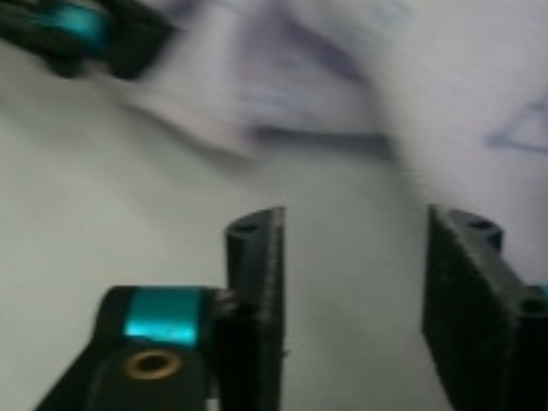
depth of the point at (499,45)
13.6cm or so.

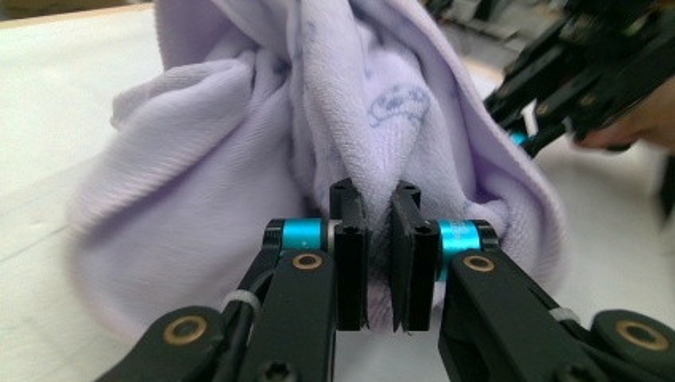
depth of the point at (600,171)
28.6cm or so.

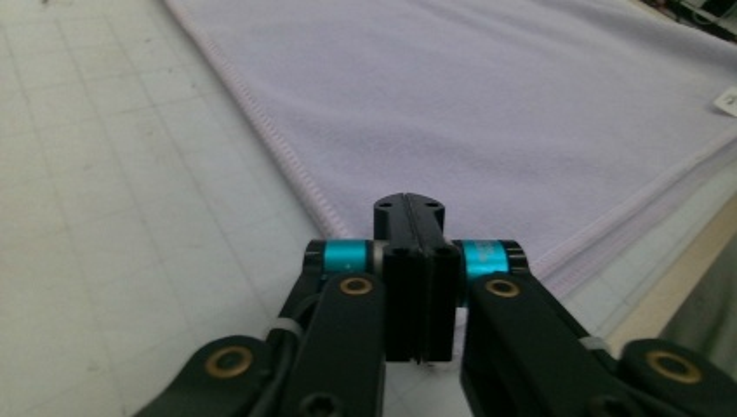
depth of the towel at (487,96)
21.7cm or so.

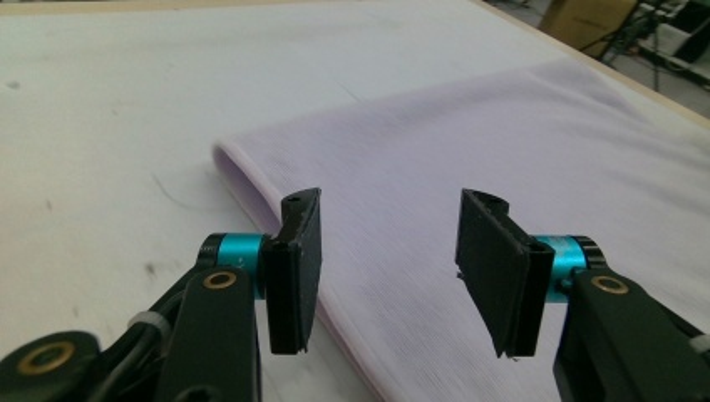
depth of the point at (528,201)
22.5cm or so.

